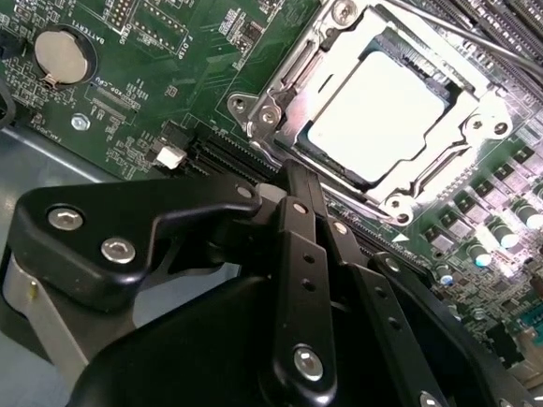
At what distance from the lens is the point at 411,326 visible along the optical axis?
101mm

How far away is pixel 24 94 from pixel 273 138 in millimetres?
107

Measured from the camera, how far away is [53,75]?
14.4cm

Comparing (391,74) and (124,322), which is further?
(391,74)

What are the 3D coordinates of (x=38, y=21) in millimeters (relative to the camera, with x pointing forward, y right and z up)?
(140, -89, 70)

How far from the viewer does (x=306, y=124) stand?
151 mm

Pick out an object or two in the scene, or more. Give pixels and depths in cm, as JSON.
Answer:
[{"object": "cpu", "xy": [382, 116], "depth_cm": 14.6}, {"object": "green motherboard", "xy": [149, 41], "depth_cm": 14.2}]

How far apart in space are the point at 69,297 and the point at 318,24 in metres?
0.12

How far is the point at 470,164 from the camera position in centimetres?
16.2

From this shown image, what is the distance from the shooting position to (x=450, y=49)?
5.43 inches

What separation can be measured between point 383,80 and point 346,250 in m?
0.07

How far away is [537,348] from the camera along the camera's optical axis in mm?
205

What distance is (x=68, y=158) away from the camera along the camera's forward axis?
16.6 centimetres

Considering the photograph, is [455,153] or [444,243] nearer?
[455,153]

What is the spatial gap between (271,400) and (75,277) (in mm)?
41

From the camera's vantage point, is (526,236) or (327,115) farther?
(526,236)

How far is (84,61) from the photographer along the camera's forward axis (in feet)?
0.46

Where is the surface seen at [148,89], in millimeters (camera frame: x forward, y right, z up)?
(152, -50, 47)
